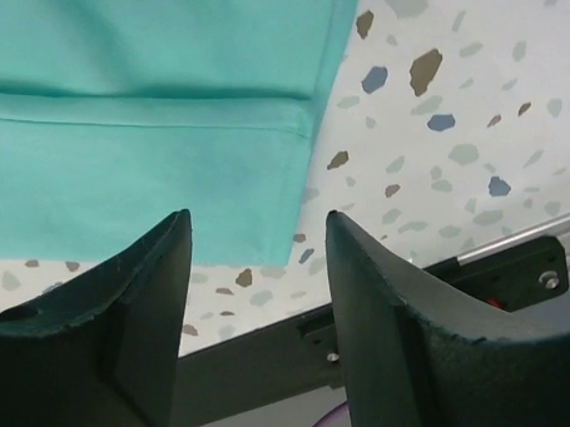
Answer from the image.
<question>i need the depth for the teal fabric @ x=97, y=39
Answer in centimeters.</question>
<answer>22.0</answer>
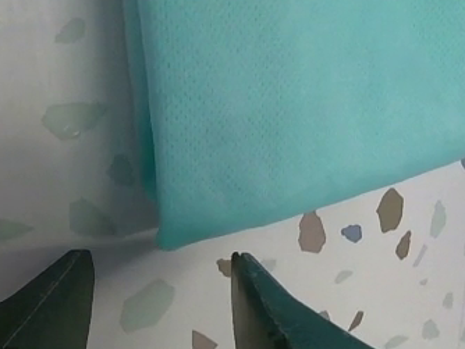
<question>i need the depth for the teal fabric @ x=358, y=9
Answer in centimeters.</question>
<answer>16.3</answer>
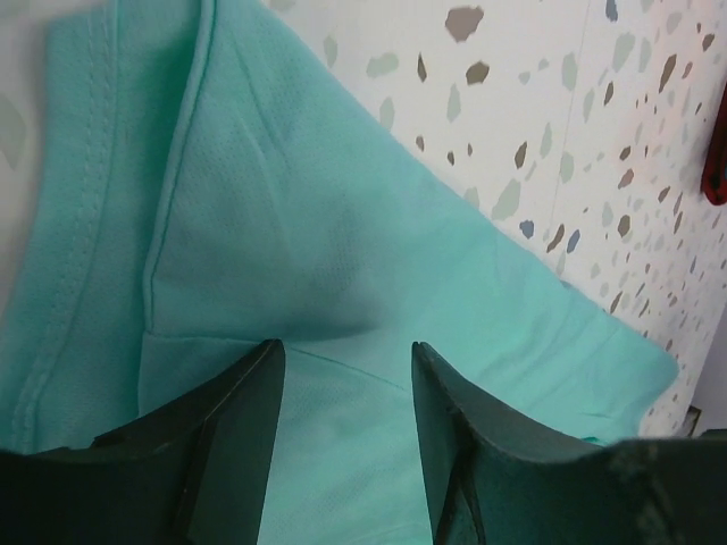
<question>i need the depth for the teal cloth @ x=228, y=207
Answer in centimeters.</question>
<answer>13.1</answer>
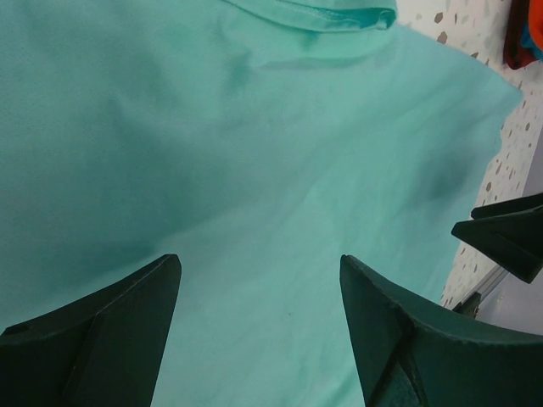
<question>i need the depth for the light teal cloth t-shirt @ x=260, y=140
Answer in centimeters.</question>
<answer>20.6</answer>
